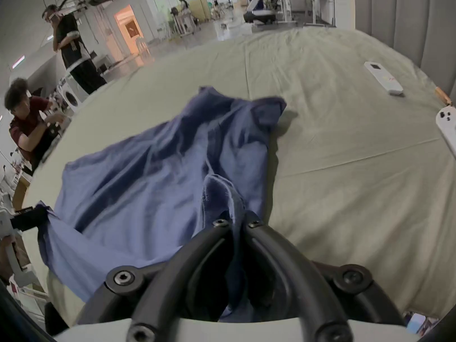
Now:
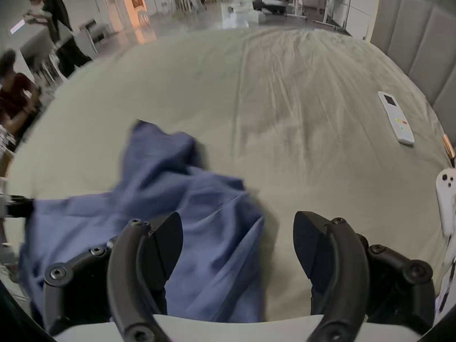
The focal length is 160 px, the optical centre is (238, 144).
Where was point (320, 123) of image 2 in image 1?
[317, 89]
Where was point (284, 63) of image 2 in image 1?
[280, 56]
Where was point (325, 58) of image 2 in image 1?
[314, 47]
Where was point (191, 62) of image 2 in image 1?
[201, 67]
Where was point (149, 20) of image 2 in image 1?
[148, 46]
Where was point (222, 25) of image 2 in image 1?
[219, 40]
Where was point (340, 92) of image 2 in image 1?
[330, 68]
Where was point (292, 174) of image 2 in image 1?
[301, 123]
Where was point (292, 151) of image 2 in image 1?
[298, 109]
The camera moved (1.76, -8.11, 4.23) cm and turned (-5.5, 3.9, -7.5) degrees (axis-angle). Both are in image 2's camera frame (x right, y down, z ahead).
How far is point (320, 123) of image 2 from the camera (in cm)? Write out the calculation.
Match in image 1: (317, 89)
Lens distortion: too large to triangulate
Depth by eye ≈ 23.7 cm
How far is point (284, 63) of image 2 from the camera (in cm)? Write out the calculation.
Match in image 1: (280, 56)
Lens distortion: too large to triangulate
Depth by eye ≈ 35.2 cm
